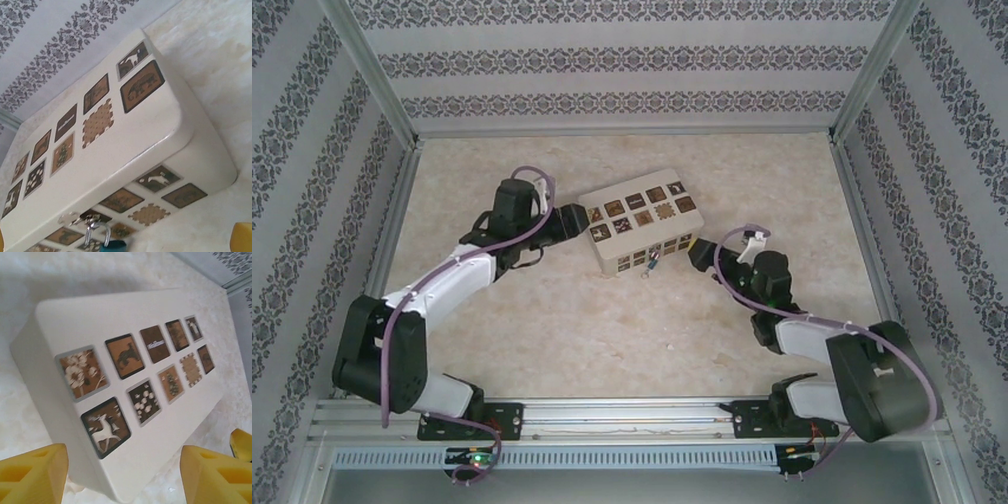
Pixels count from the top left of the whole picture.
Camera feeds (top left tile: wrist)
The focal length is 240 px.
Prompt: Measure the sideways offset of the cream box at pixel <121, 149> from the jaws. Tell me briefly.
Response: 0.4 cm right, roughly.

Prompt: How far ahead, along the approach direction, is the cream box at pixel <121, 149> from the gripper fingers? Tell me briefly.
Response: Roughly 7.7 cm.

